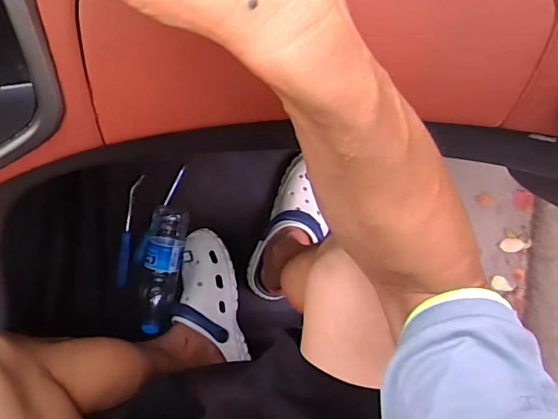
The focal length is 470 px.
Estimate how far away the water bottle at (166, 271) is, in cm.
80.2
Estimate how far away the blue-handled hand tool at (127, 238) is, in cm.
82.6
